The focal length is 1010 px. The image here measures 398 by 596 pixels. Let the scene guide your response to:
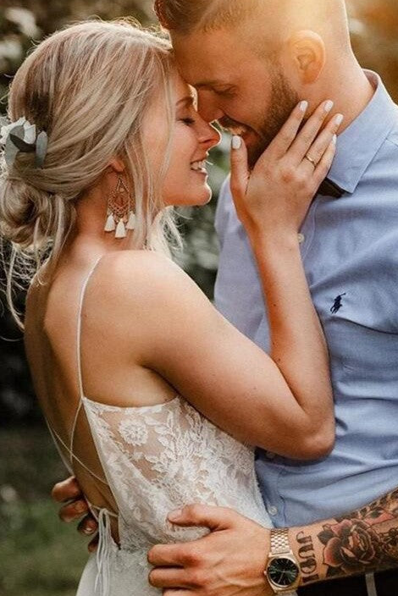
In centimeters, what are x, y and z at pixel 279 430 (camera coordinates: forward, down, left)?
(245, 32, -19)

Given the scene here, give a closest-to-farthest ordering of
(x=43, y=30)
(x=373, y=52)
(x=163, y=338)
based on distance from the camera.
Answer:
(x=163, y=338) → (x=373, y=52) → (x=43, y=30)

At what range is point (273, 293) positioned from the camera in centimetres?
251

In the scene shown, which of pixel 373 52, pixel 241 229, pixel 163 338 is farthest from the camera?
pixel 373 52

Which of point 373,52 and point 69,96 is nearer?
point 69,96

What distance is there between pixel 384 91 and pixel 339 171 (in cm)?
30

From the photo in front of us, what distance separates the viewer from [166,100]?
2.63 metres

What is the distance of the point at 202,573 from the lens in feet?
7.87

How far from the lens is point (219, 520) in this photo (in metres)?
2.43

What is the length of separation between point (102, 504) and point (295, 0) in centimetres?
144

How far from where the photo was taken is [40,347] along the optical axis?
267 cm

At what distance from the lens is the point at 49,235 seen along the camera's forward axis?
2668mm

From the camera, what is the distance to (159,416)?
2.46 m

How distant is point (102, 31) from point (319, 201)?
73 cm

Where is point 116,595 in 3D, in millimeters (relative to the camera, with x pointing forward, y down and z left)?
(2635, 774, 215)

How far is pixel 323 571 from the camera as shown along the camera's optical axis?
8.08 ft

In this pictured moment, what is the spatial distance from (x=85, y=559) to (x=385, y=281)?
421 cm

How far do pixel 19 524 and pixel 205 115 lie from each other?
4652mm

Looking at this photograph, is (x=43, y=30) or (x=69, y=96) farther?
(x=43, y=30)

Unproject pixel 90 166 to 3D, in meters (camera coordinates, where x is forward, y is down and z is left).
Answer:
(2.58, -0.33, 0.28)

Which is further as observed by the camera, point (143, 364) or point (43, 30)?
point (43, 30)

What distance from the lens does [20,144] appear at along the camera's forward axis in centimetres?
258

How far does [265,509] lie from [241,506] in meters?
0.12
